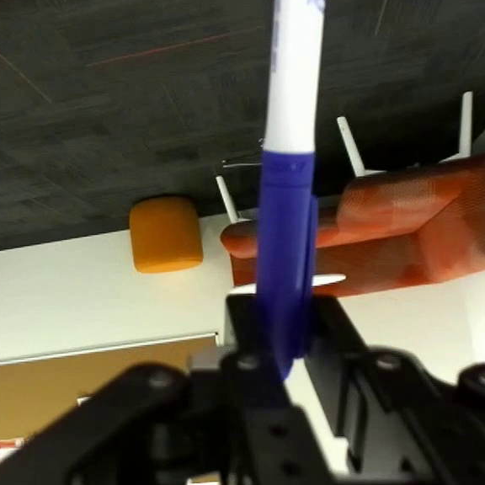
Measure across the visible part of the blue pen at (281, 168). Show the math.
Physical size ≈ 1.2 cm
Edges: (263, 168), (313, 170)
Size in the image = √((313 − 263)² + (170 − 168)²) = 50 px
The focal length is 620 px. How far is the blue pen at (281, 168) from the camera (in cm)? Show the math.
Depth = focal length × physical size ÷ size in the image = 620 × 1.2 ÷ 50 = 14.9 cm
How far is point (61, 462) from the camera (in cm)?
9.7
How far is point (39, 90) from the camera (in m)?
2.35
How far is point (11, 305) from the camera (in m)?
4.97
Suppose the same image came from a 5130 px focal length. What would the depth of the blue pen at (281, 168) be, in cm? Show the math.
Depth = focal length × physical size ÷ size in the image = 5130 × 1.2 ÷ 50 = 123.1 cm
